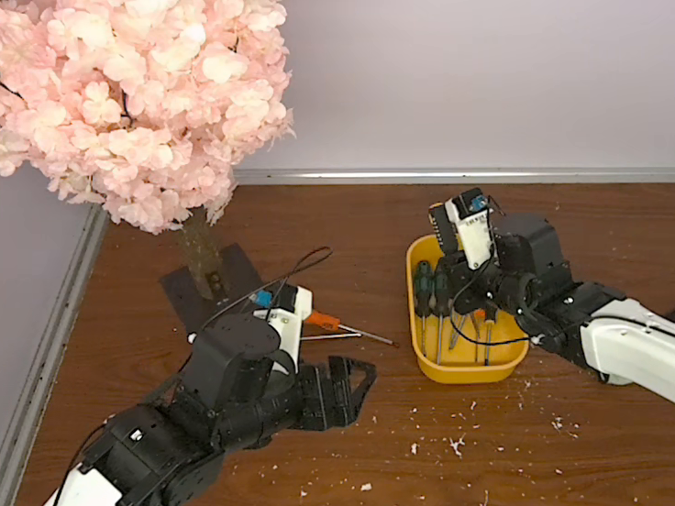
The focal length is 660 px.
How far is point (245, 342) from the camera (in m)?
0.549
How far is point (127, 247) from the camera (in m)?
1.150
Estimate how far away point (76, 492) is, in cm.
48.4
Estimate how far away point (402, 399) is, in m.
0.956
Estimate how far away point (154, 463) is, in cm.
50.1
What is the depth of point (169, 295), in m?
1.071
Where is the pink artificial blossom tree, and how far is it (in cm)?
(126, 57), 59.1 cm
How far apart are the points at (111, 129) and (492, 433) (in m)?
0.629
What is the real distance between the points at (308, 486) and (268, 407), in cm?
32.3
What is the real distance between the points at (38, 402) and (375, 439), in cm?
50.1
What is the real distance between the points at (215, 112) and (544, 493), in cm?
62.9
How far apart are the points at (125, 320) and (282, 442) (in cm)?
33.8
